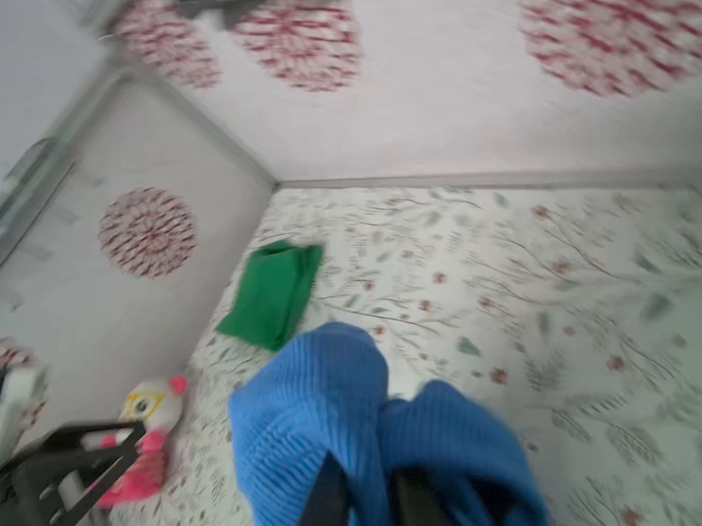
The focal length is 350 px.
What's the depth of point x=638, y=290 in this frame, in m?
0.319 m
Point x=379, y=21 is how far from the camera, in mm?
386 mm
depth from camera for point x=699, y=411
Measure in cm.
26.1 cm
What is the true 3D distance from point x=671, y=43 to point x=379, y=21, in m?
0.274 m
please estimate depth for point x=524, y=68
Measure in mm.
358 mm
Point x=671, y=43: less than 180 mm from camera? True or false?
false
